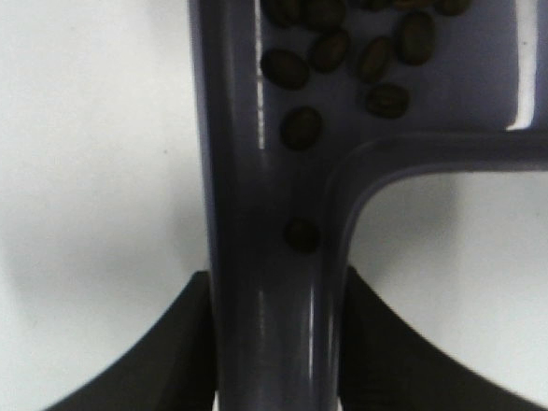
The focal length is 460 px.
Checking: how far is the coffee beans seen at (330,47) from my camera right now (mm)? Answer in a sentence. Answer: In this image, the depth of the coffee beans seen at (330,47) is roughly 115 mm.
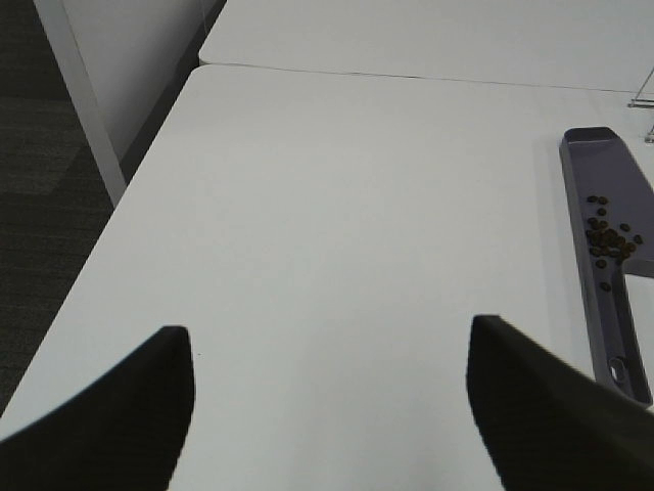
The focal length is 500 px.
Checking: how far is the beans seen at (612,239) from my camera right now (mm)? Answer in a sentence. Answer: In this image, the depth of the beans seen at (612,239) is roughly 485 mm.
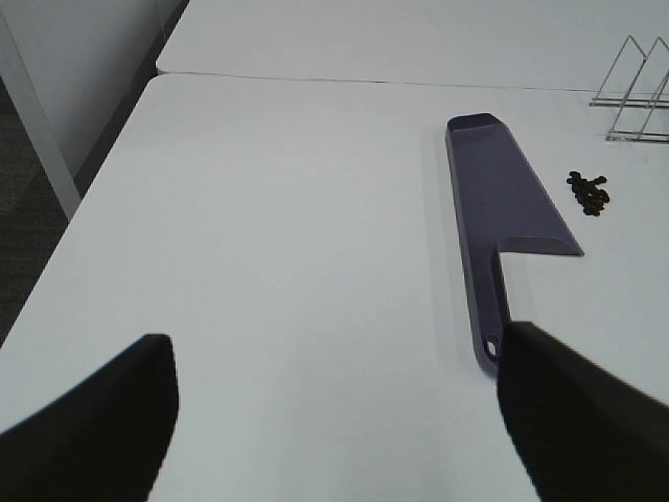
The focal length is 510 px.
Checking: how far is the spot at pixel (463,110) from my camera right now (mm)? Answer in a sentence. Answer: In this image, the depth of the spot at pixel (463,110) is roughly 664 mm.
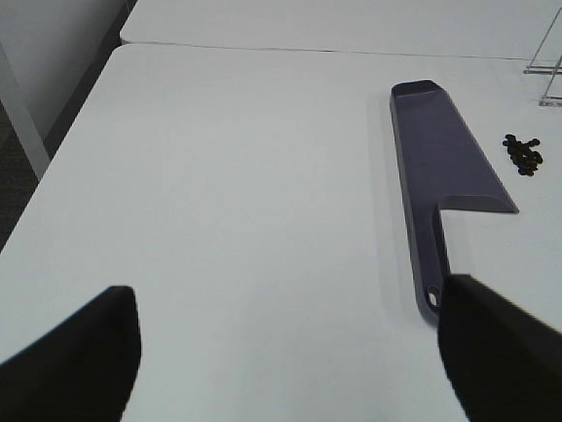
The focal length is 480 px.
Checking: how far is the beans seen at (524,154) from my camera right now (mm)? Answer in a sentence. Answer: In this image, the depth of the beans seen at (524,154) is roughly 558 mm.
